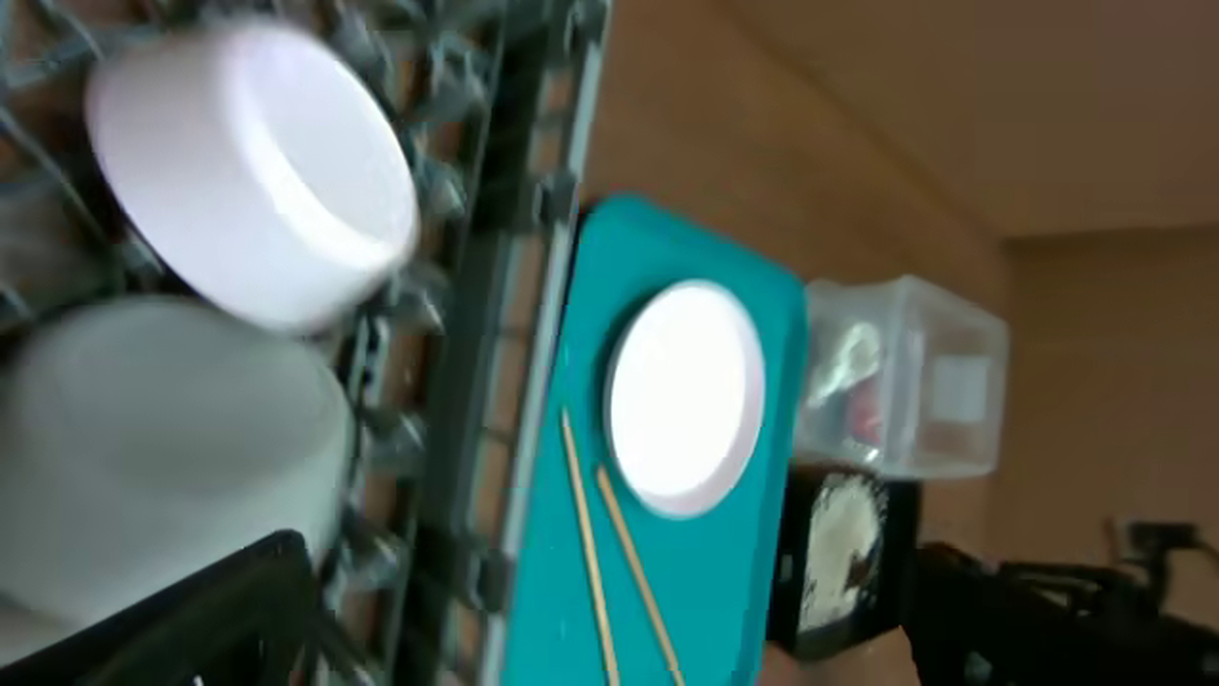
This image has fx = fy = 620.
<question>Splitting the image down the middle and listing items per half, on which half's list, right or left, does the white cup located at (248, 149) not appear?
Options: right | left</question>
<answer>right</answer>
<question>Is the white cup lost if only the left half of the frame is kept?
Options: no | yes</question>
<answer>no</answer>
